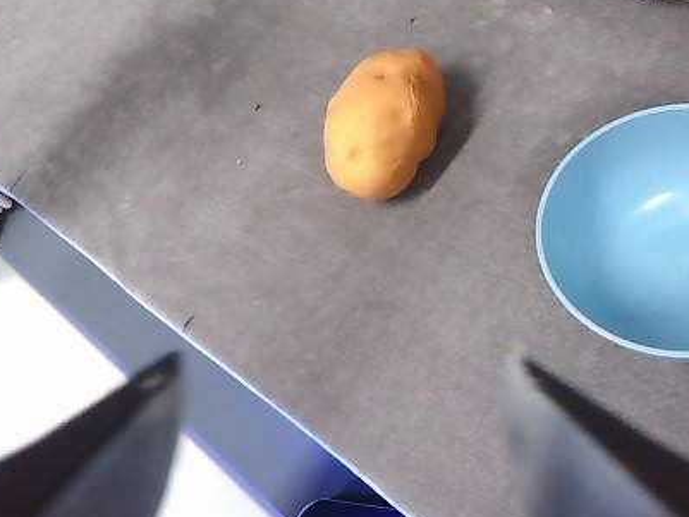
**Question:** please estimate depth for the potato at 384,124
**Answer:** 0.426m.

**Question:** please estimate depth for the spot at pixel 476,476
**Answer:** 0.386m.

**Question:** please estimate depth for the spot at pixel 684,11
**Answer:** 0.437m.

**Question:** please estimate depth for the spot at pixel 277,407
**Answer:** 0.444m.

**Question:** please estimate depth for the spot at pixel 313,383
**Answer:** 0.440m.

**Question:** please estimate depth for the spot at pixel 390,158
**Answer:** 0.430m.

